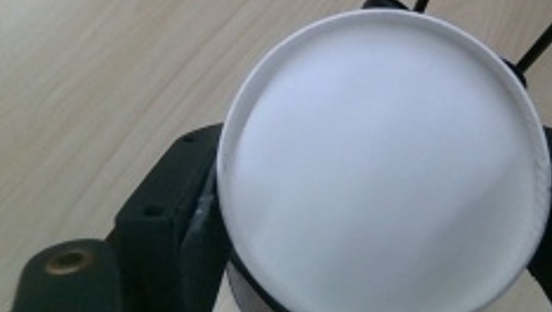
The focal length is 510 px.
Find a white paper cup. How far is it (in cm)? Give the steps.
Position in the image: (383, 169)
Edges: (235, 247), (526, 102)
Size in pixels = √((526 - 235)² + (247 - 102)²) = 325 px
True size ≈ 5.3 cm
Depth = focal length · true size / size in pixels = 510 · 5.3 / 325 = 8.3 cm
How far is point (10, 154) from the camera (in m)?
0.283
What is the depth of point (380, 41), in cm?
8.7
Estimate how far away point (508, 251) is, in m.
0.081
